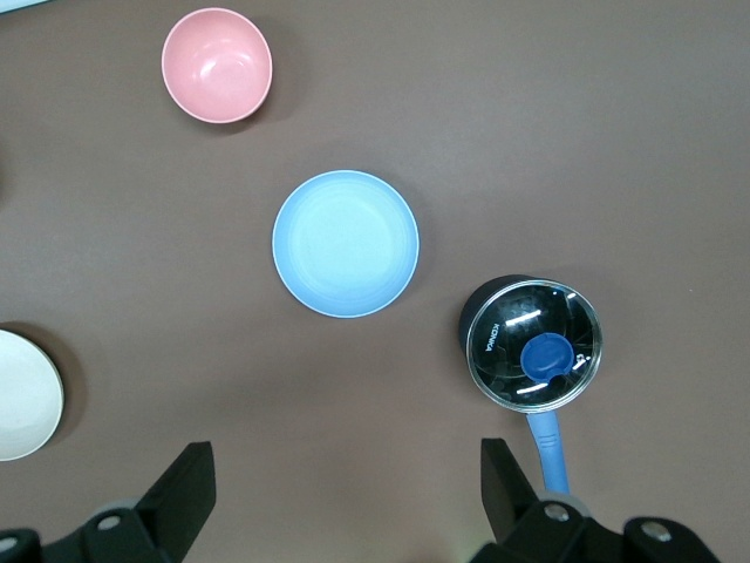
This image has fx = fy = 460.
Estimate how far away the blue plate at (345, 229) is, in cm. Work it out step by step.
Real span ≈ 19.8 cm
Opposite edges: (280, 276), (410, 211)
Span in pixels = √((410 − 280)² + (276 − 211)²) = 145 px
Depth = focal length × real span ÷ span in pixels = 460 × 19.8 ÷ 145 = 62.8 cm
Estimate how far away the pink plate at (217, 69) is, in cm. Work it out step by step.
Real span ≈ 13.2 cm
Opposite edges: (162, 65), (271, 65)
Span in pixels = 271 − 162 = 109 px
Depth = focal length × real span ÷ span in pixels = 460 × 13.2 ÷ 109 = 55.7 cm
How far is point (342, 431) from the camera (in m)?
0.670
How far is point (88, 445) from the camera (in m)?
0.674
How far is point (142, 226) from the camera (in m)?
0.632
